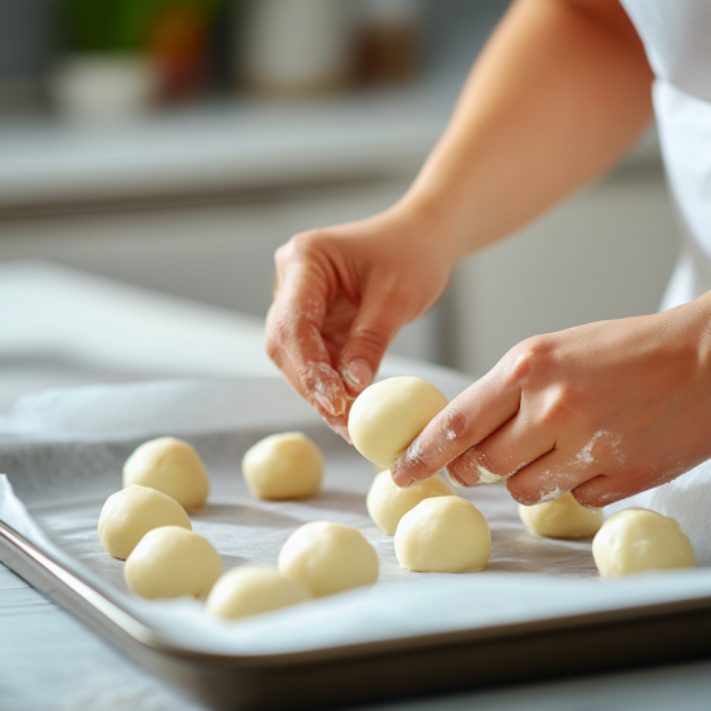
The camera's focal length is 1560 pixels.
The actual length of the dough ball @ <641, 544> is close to 1.7 in.
